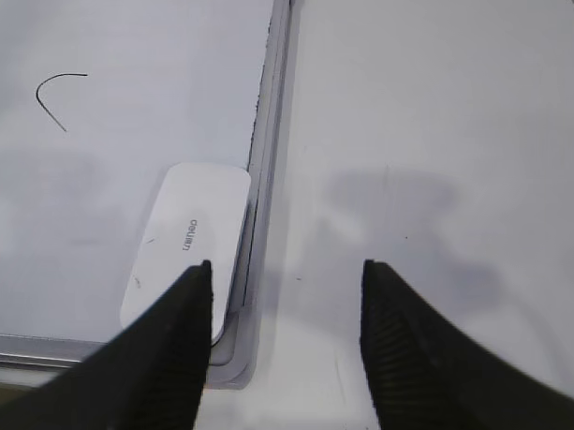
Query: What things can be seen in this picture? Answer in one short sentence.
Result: There is a flat white object with rounded corners, a white panel with a grey border, a thin dark curved line, a pale surface and two dark gripper fingers.
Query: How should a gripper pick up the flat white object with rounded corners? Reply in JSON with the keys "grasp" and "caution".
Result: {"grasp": "close the fingers on its two long sides", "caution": "use gentle force and avoid scraping the surface under it"}
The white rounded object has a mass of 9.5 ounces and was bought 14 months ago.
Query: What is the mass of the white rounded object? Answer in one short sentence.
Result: Its mass is 9.5 ounces.
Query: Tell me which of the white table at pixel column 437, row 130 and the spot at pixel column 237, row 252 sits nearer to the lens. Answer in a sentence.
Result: Comparing the white table at pixel column 437, row 130 with the spot at pixel column 237, row 252, the nearer to the camera is the spot at pixel column 237, row 252.
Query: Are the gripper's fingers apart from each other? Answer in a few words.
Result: Yes, they are apart.
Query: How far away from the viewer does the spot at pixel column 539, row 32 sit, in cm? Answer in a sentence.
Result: Measured from the camera, the spot at pixel column 539, row 32 is 47.9 cm away.
